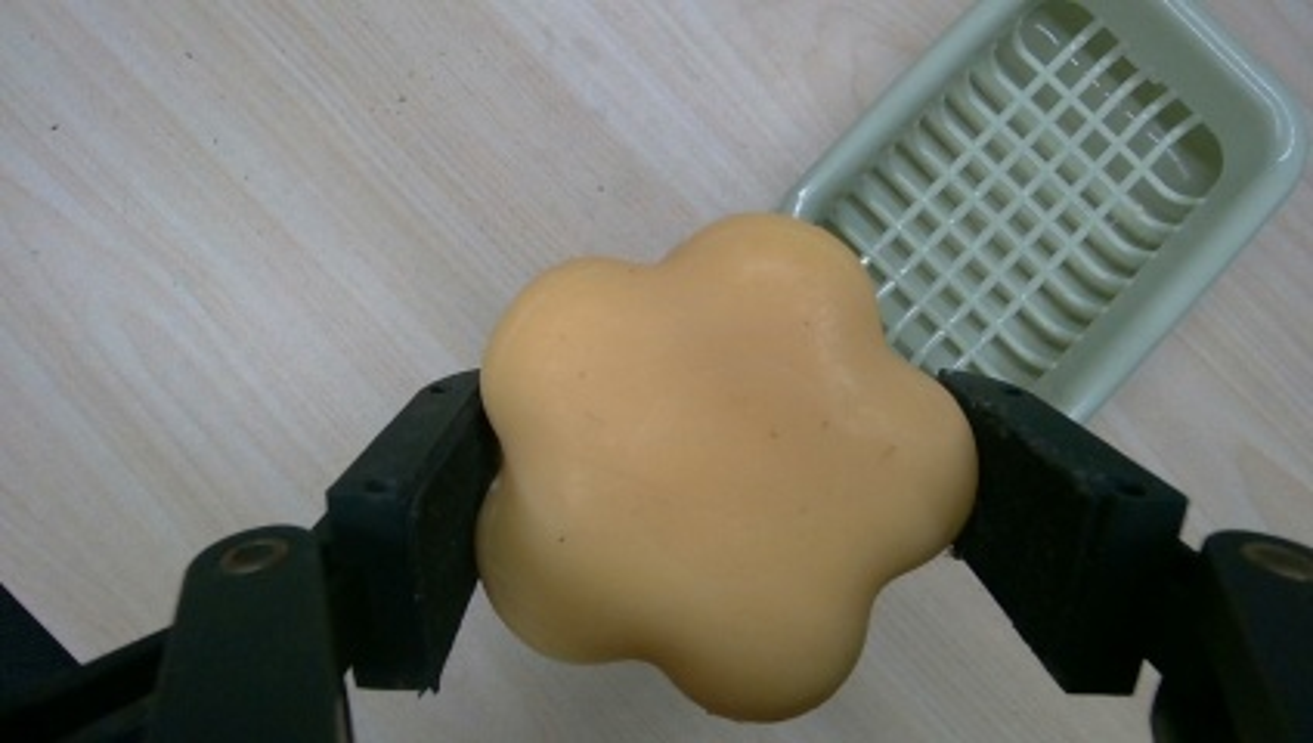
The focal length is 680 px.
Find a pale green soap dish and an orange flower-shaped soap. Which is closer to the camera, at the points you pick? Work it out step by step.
Pale green soap dish: pixel (1069, 165), depth ≈ 17.6 cm
Orange flower-shaped soap: pixel (735, 481), depth ≈ 7.4 cm
Depths: 7.4 < 17.6
Closer: orange flower-shaped soap
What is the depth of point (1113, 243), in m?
0.17
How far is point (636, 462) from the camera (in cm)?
7.5
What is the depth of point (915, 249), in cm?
16.8
